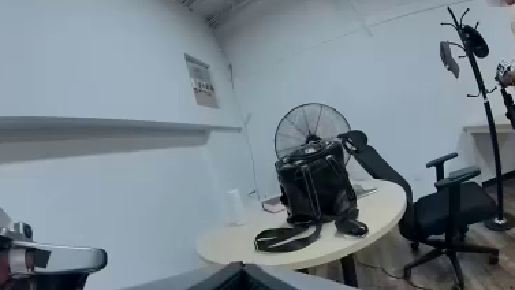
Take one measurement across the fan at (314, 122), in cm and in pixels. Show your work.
Real size ≈ 69.2 cm
Endpoints: (274, 138), (339, 113)
Size in pixels = √((339 - 274)² + (138 - 113)²) = 70 px
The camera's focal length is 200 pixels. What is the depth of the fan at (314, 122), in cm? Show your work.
Depth = focal length × real size / size in pixels = 200 × 69.2 / 70 = 197.7 cm
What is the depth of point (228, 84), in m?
2.541
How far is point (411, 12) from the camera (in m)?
1.616
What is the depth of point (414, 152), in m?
1.843
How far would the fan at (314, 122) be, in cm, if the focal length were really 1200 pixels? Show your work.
Depth = focal length × real size / size in pixels = 1200 × 69.2 / 70 = 1186.3 cm
